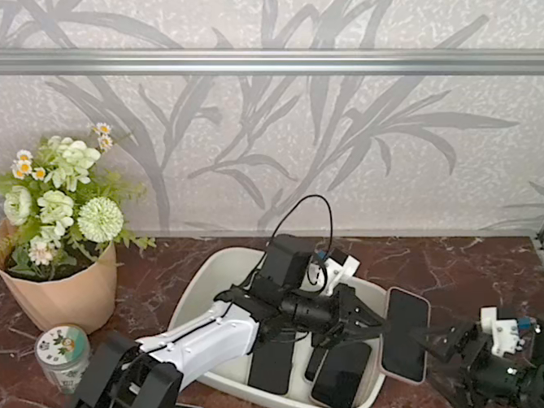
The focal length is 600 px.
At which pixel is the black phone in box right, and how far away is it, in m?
(338, 380), 1.163 m
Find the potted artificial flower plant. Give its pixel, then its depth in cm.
(54, 251), 94.9 cm
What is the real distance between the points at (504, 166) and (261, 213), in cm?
47.9
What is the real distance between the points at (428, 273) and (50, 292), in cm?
70.8
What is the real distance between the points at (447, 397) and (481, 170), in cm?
52.4
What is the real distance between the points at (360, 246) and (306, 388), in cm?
35.8
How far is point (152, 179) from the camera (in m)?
1.17
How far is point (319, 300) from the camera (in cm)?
86.1
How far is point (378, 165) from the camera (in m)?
1.15
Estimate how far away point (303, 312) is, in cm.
83.7
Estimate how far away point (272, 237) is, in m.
0.80
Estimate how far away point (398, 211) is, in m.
1.24
